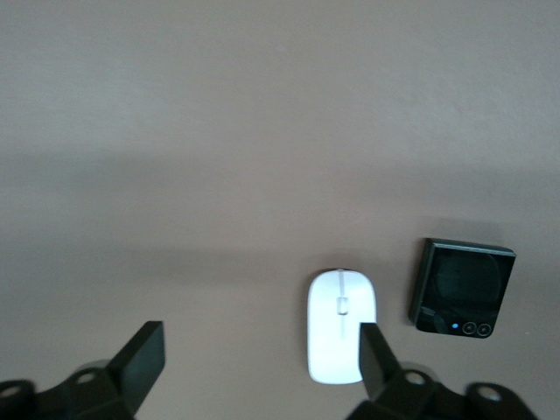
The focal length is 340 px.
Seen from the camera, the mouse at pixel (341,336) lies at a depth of 287 millimetres.
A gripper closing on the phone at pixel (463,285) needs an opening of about 75 millimetres.
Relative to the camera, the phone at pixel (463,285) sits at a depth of 289 millimetres.
